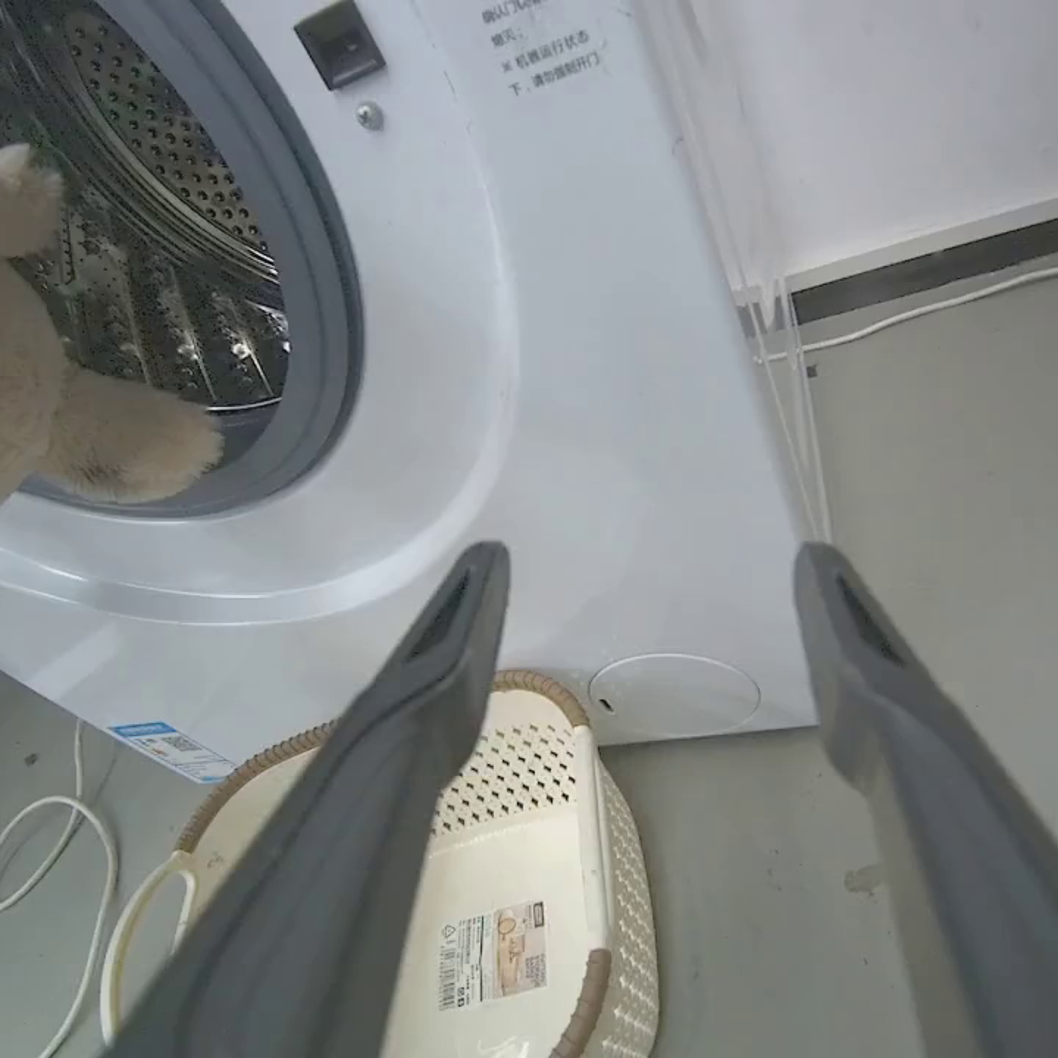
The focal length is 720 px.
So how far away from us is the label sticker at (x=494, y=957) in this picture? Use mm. about 493 mm
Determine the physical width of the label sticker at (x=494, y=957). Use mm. about 54 mm
